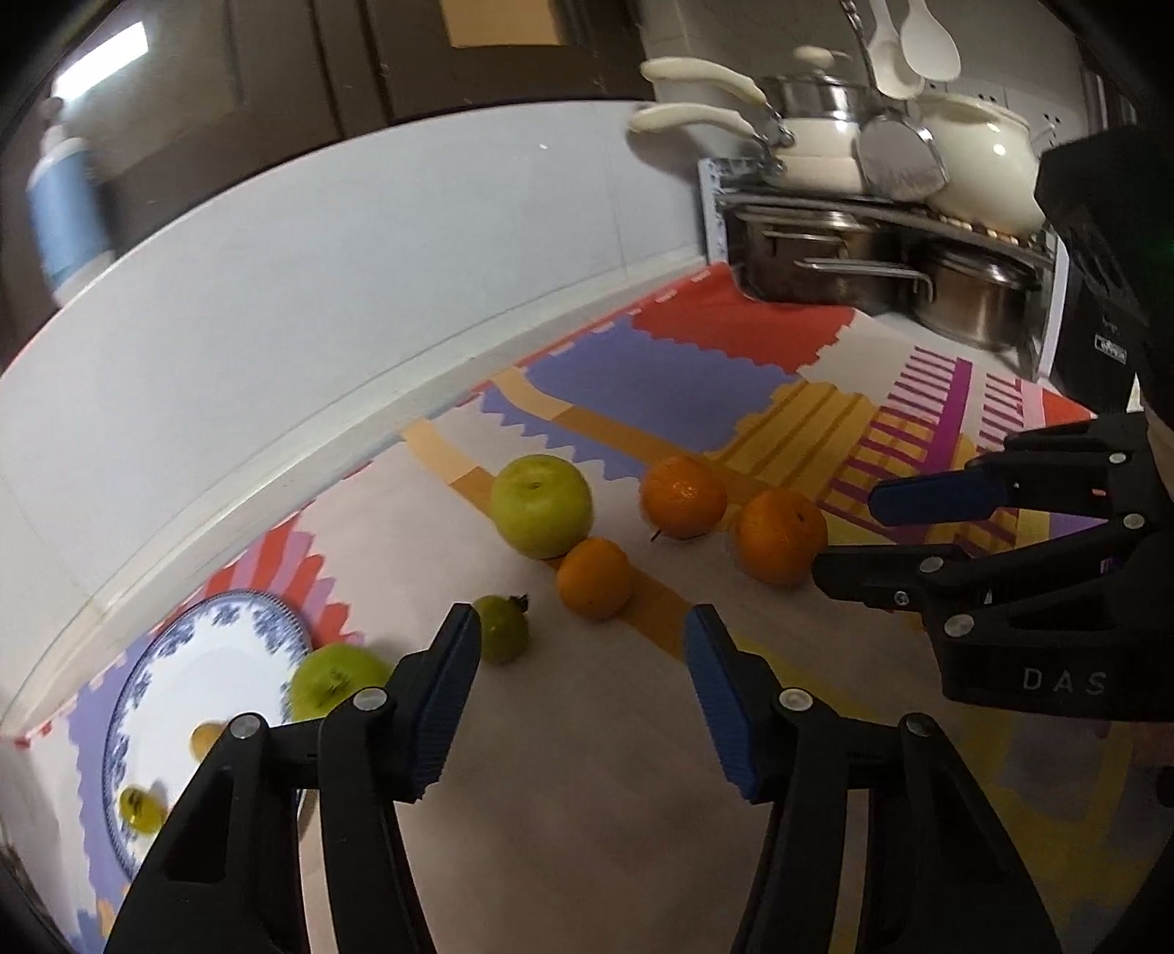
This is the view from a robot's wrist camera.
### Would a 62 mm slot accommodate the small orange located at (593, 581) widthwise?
yes

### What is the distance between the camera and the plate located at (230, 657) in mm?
198

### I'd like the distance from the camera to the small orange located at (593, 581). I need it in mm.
180

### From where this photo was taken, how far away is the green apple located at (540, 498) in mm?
198

